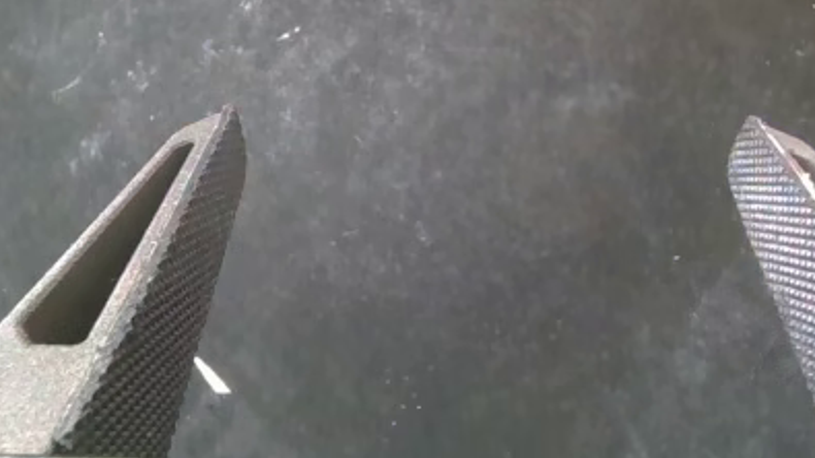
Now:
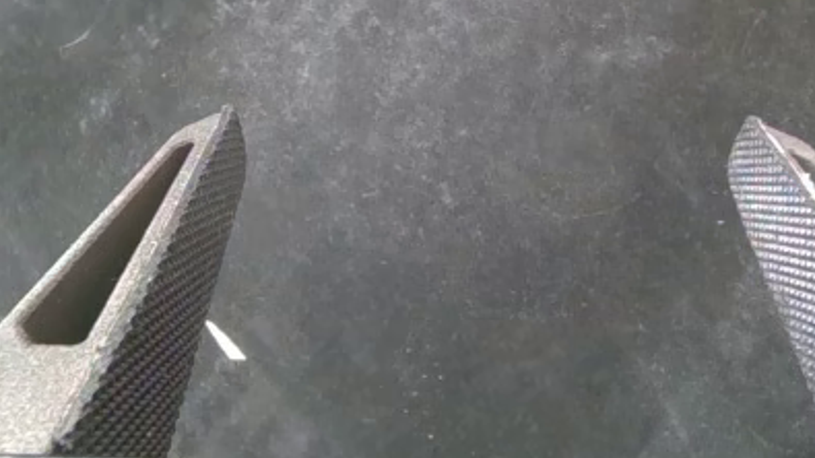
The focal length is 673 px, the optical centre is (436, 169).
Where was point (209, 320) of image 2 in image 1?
[195, 355]
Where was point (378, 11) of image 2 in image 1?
[358, 59]
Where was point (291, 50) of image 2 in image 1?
[275, 95]
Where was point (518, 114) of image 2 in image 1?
[490, 156]
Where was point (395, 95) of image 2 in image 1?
[374, 138]
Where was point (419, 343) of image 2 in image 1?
[398, 375]
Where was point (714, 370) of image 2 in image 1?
[674, 396]
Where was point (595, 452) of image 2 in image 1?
out of view
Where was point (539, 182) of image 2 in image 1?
[509, 220]
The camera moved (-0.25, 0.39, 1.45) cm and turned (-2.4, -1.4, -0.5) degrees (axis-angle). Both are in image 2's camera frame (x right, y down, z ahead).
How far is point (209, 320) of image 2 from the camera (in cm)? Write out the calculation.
In image 1: (195, 355)
Lens distortion: small
Corrected for the turn = (195, 355) rotated by (2.4, 1.4, 0.5) degrees = (214, 322)
Parallax in x = 214 − 209 = 5 px, too small to triangulate
Estimated depth ≈ 25.5 cm
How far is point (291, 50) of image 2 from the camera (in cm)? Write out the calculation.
In image 1: (275, 95)
Lens distortion: small
Corrected for the turn = (275, 95) rotated by (2.4, 1.4, 0.5) degrees = (292, 65)
Parallax in y = 65 − 50 = 15 px
Pixels from centre = 65 − 169 = -104 px
Depth = (focal length × move down − pixels from centre × move ahead) / parallax = (673 × 0.39 − (-104) × 1.45) / 15 = (262.47 − (-150.8)) / 15 = 413.27 / 15 = 27.6 cm
